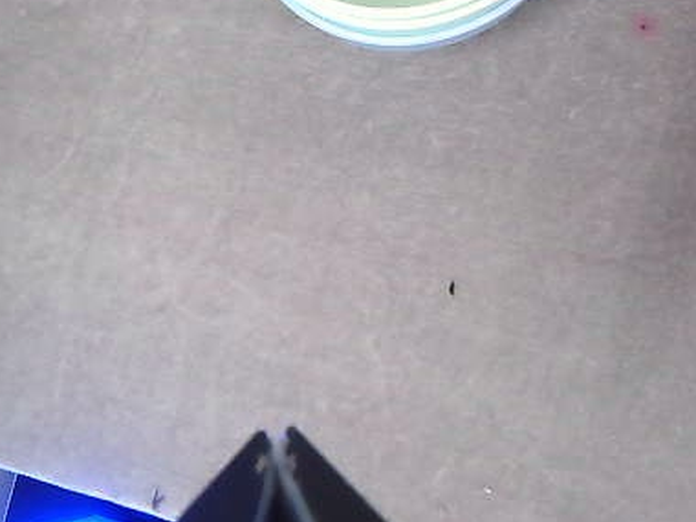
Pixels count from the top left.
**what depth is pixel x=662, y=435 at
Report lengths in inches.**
about 13.5 inches

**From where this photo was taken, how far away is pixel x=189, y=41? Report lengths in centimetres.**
about 38.4 centimetres

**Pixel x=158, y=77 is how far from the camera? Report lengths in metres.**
about 0.384 metres

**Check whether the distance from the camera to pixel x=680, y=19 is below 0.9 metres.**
yes

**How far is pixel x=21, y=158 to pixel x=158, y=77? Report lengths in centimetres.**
about 7.8 centimetres

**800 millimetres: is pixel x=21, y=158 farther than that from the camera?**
no

